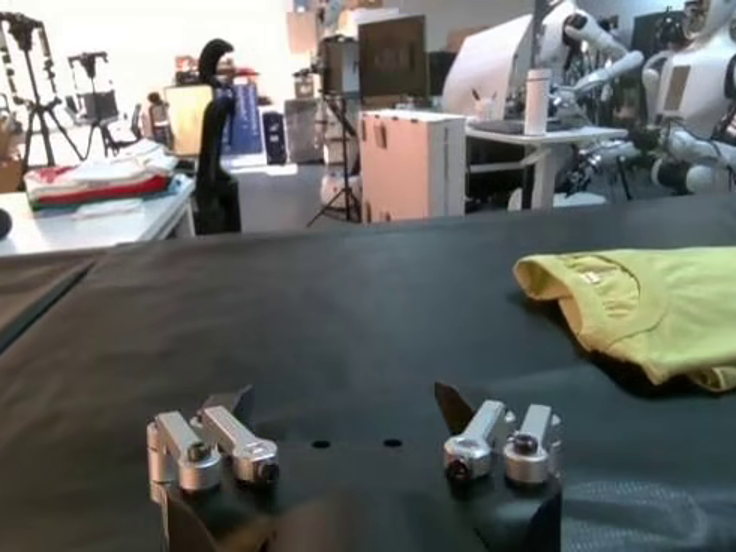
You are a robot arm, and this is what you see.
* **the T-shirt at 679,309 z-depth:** 15.3 inches.
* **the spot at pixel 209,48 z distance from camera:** 70.3 inches.
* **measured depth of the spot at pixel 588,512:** 9.8 inches.
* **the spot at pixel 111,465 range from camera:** 11.1 inches.
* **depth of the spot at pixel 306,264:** 23.6 inches.
